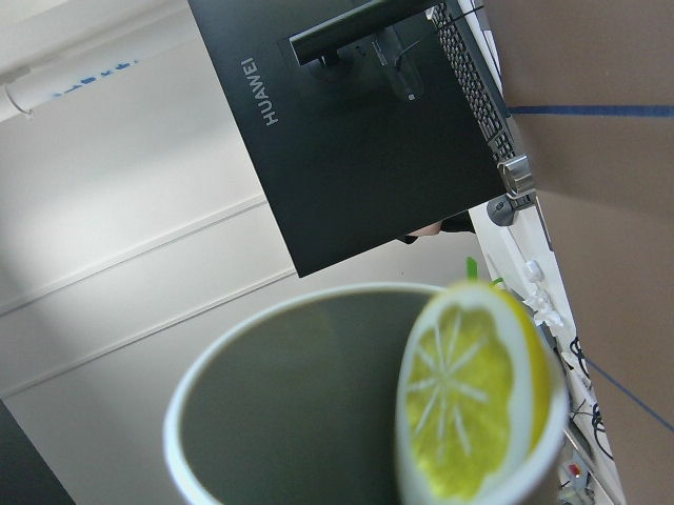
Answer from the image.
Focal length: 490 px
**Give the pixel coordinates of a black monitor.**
(358,138)

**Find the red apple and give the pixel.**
There isn't a red apple in this view.

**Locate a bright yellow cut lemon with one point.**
(474,395)

